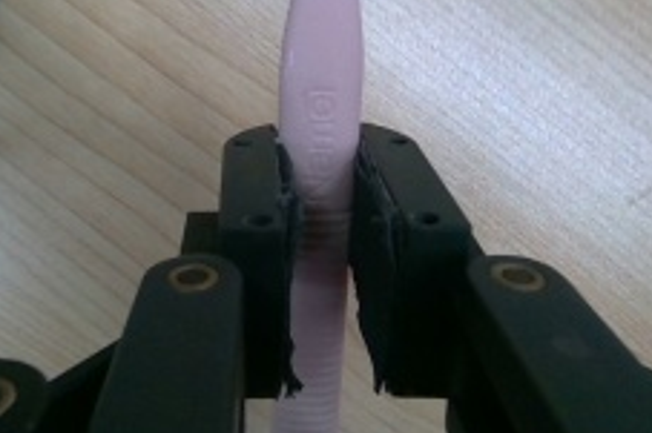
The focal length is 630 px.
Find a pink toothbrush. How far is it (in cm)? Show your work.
Pixel: (323, 38)
Edges: (281, 139), (356, 141)
Size in the image = sqrt((356 - 281)**2 + (141 - 139)**2) = 75 px
Real size ~ 1.1 cm
Distance from the camera = focal length * real size / size in the image = 630 * 1.1 / 75 = 9.2 cm
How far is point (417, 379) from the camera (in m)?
0.080
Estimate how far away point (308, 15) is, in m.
0.093
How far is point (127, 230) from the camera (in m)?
0.170
